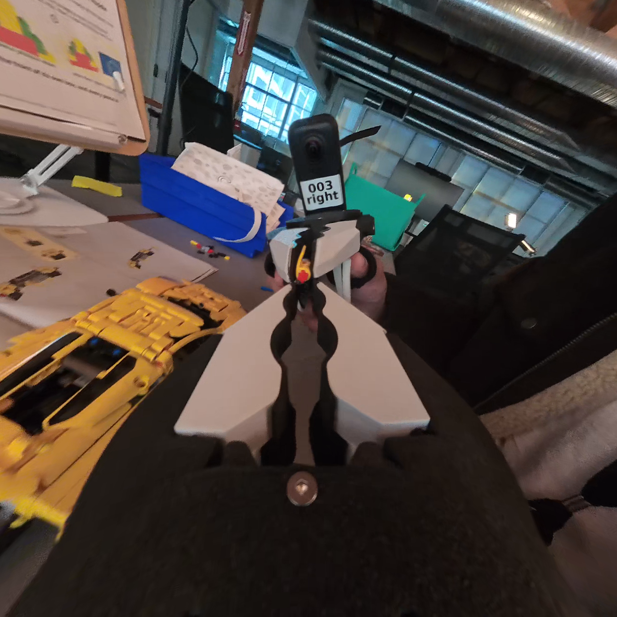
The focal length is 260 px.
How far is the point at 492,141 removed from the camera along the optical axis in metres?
4.744

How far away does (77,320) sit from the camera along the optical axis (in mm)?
176

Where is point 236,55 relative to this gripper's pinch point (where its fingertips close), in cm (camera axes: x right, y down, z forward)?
(-98.1, -345.2, 339.8)

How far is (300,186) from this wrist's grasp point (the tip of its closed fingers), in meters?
0.149

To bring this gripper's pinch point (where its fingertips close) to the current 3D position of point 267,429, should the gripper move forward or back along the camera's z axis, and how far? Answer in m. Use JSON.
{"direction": "back", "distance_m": 0.083}

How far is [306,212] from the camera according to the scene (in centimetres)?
27.5

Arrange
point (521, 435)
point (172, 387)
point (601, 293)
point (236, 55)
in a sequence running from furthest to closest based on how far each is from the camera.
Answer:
point (236, 55), point (521, 435), point (601, 293), point (172, 387)

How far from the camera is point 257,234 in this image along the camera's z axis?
51.7 centimetres

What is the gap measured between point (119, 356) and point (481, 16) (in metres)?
4.017

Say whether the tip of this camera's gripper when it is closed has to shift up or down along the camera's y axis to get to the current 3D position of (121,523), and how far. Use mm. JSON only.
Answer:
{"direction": "down", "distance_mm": 52}

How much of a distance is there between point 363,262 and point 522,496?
0.168m

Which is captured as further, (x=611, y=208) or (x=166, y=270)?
(x=166, y=270)

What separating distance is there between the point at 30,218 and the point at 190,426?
1.582 ft

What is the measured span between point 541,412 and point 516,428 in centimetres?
3.4

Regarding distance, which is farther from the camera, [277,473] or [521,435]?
[521,435]

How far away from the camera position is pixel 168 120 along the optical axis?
649 mm

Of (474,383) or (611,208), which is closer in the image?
(611,208)

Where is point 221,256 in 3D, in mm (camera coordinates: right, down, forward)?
(-169, -100, 502)

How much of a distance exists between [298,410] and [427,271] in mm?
1181

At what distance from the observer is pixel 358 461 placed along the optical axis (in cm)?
5.8

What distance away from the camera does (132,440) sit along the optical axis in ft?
0.202

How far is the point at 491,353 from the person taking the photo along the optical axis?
33.4 centimetres

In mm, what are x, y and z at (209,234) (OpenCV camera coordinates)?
(-209, -157, 549)

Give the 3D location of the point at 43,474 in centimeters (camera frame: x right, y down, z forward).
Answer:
(-12.1, 7.6, 11.8)

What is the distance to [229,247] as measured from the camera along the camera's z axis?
555mm

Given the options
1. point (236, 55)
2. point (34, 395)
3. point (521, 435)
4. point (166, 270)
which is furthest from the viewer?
point (236, 55)

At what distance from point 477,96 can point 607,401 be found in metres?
5.582
